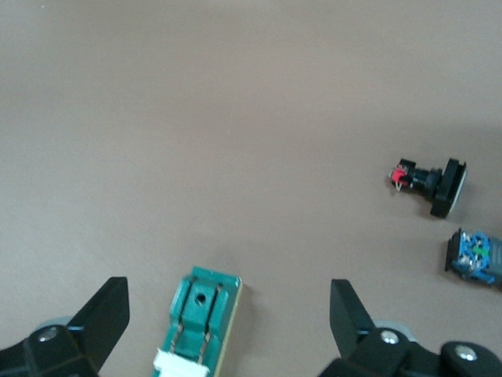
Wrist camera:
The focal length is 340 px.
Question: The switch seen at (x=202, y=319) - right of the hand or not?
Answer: no

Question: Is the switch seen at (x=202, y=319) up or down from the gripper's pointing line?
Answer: In the end effector's frame, pointing straight at the switch seen at (x=202, y=319) requires the gripper to move down.

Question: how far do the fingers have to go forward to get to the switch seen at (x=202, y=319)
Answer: Along the tool axis, the switch seen at (x=202, y=319) sits beyond the tool tip by 8.7 cm.

